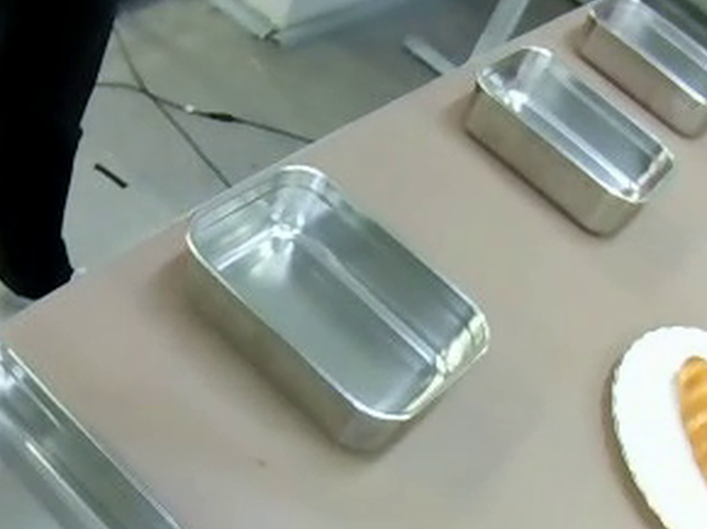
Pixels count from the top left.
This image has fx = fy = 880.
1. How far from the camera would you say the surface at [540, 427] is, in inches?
23.6 inches
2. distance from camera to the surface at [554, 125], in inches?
33.4 inches
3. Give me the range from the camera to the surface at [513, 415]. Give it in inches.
23.6 inches
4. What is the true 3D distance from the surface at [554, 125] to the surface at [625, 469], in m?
0.373 metres
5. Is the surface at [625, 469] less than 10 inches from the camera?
no
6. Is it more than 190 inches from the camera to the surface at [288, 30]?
no
